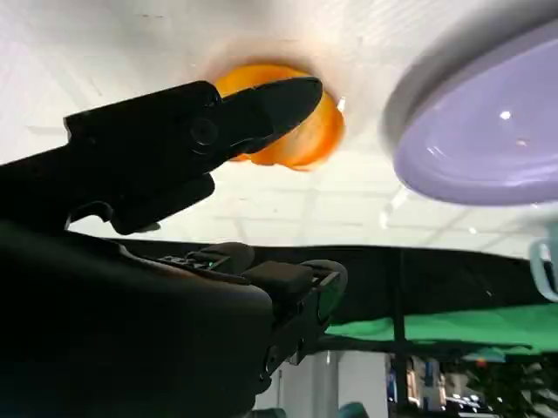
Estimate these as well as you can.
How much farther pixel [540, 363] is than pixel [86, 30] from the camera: 316.8 cm.
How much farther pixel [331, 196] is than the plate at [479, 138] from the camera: 11.5 cm.
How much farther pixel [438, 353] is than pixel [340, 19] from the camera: 108.4 cm.
